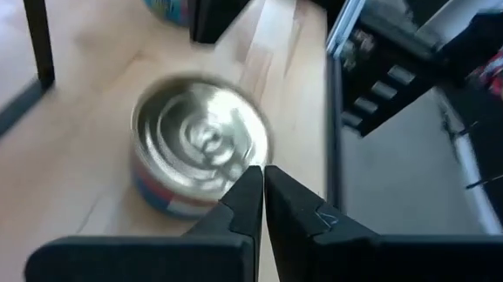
(1) hmm, the tin at (201, 132)... left of my hand or right?
(1) left (2) right
Solution: (1) left
(2) would 0.035 metres of forward travel leave the gripper short of the tin at (201, 132)
(1) No (2) Yes
Solution: (2) Yes
